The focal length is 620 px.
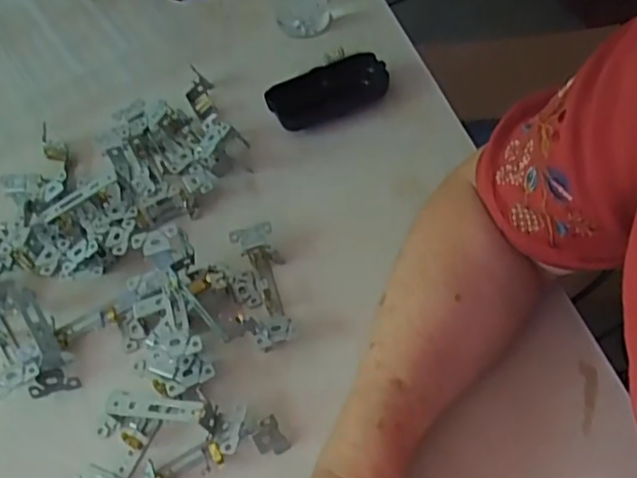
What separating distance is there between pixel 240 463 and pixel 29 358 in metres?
0.17

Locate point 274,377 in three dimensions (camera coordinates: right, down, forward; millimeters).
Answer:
(-30, 98, 428)

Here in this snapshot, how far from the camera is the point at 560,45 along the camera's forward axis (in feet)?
4.14

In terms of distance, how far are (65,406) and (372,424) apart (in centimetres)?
22.5

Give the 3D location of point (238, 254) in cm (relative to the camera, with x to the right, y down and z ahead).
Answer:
(-6.1, 1.3, 47.7)

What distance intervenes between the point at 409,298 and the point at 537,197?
9.3 cm

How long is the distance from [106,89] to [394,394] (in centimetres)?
45.8

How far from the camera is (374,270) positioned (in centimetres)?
47.1

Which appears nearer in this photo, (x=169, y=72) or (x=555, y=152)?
(x=555, y=152)

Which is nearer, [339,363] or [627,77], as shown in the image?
[627,77]

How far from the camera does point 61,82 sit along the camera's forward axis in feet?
2.07

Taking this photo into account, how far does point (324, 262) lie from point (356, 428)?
7.25 inches

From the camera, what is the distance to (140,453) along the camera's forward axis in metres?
0.40

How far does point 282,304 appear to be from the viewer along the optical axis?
45.6 cm

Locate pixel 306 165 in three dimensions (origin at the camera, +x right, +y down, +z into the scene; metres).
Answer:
(-0.010, -0.065, 0.559)

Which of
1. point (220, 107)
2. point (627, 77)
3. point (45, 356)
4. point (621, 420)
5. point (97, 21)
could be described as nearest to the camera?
point (627, 77)

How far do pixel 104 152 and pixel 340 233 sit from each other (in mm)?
224

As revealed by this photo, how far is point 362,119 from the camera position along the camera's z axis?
58.2cm

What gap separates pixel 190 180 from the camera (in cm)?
51.8

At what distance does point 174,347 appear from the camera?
0.40 meters

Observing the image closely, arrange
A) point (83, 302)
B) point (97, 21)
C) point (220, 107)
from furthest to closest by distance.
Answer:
point (97, 21) → point (220, 107) → point (83, 302)

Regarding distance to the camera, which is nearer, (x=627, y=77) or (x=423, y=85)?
(x=627, y=77)

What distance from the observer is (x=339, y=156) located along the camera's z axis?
0.56 m
